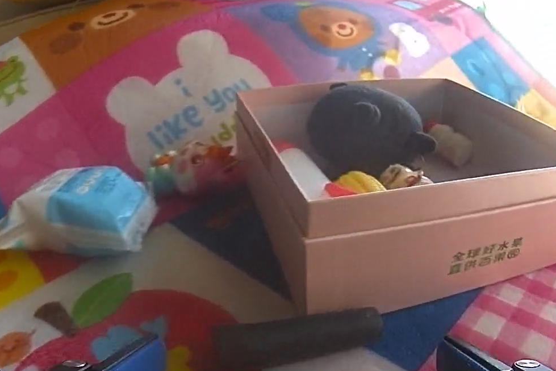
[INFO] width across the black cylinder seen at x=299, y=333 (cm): 1.8
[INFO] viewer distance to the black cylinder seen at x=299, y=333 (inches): 6.9
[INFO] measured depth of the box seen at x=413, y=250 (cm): 18.7
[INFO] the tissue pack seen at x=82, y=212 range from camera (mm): 230
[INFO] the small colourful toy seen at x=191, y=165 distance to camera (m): 0.298
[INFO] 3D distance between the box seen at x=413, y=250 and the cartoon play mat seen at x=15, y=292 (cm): 23.5
